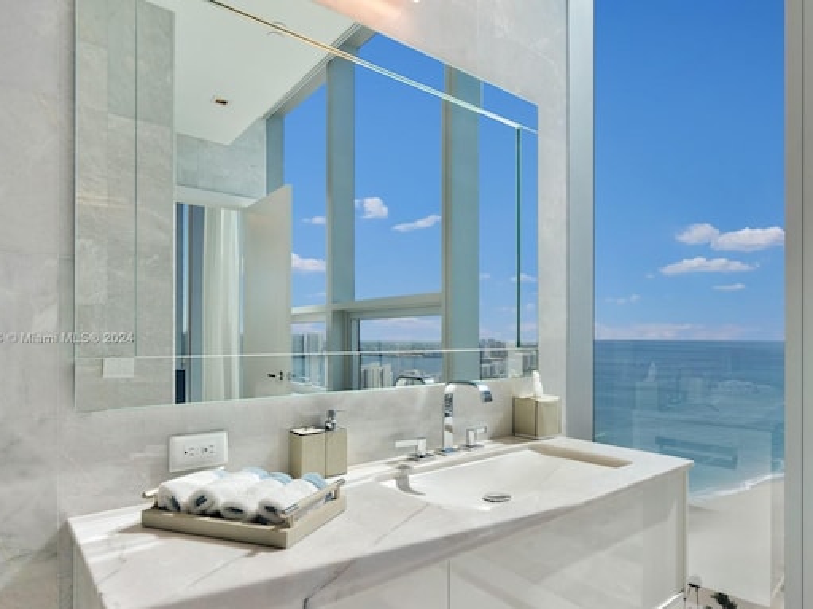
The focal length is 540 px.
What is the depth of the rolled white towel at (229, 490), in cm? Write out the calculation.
Opposite edges: (189, 513), (253, 467)
Real size: about 13.1 cm
Size in the image = sqrt((253 - 189)^2 + (513 - 467)^2) = 79 px
Distance from the camera = focal length * real size / size in the image = 540 * 13.1 / 79 = 89.5 cm
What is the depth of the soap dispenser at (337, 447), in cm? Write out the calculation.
Opposite edges: (334, 409), (335, 476)
Real size: about 15.9 cm
Size in the image = sqrt((335 - 334)^2 + (476 - 409)^2) = 67 px
Distance from the camera = focal length * real size / size in the image = 540 * 15.9 / 67 = 128.1 cm
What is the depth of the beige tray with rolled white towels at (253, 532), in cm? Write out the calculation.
Opposite edges: (145, 527), (345, 496)
Real size: about 32.8 cm
Size in the image = sqrt((345 - 145)^2 + (527 - 496)^2) = 202 px
Distance from the camera = focal length * real size / size in the image = 540 * 32.8 / 202 = 87.7 cm
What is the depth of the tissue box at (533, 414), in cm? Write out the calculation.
Opposite edges: (512, 417), (561, 417)
Real size: about 16.3 cm
Size in the image = 561 - 512 = 49 px
Distance from the camera = focal length * real size / size in the image = 540 * 16.3 / 49 = 179.6 cm
